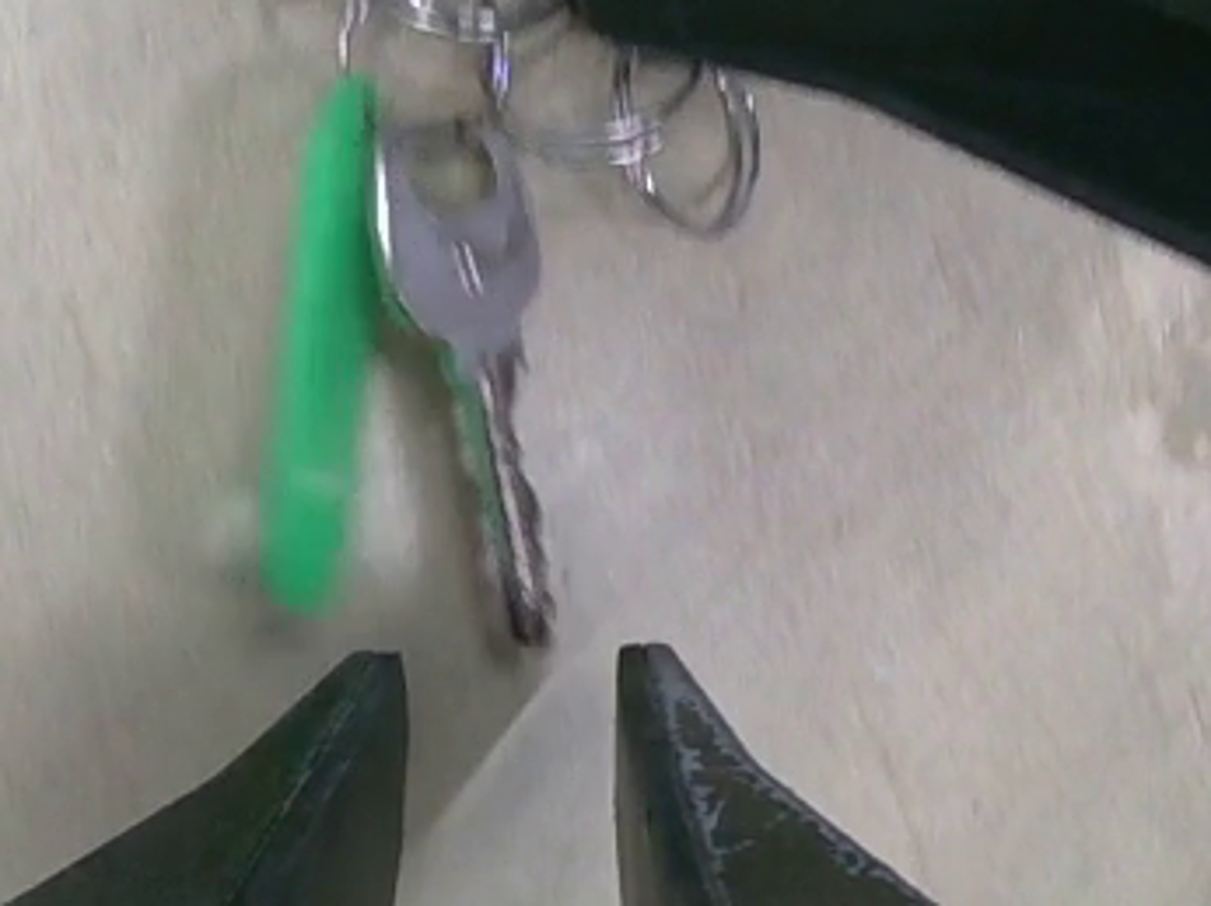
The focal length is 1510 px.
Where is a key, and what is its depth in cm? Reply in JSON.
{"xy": [460, 243], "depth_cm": 14.7}
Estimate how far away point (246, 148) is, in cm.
14.1
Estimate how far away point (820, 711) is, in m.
0.179
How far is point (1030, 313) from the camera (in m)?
0.191
